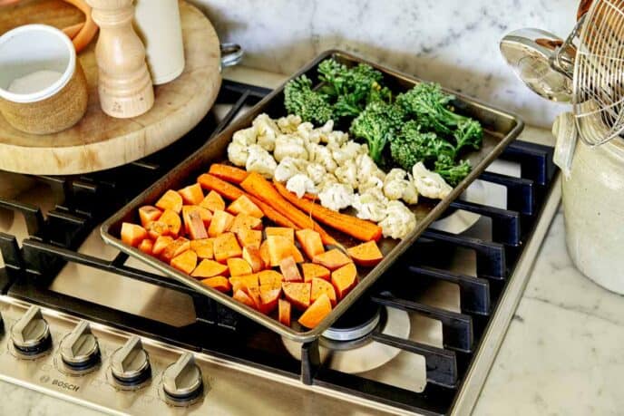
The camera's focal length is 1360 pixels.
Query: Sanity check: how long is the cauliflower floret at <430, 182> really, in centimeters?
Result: About 5.3 centimeters
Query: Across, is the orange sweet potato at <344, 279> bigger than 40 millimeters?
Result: No
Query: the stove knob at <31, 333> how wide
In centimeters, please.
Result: About 4.4 centimeters
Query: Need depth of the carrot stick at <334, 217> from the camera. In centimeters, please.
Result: About 162.1 centimeters
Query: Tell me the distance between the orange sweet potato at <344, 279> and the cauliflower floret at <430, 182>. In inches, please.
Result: About 7.9 inches
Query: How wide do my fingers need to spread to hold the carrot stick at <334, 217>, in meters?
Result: About 0.019 meters
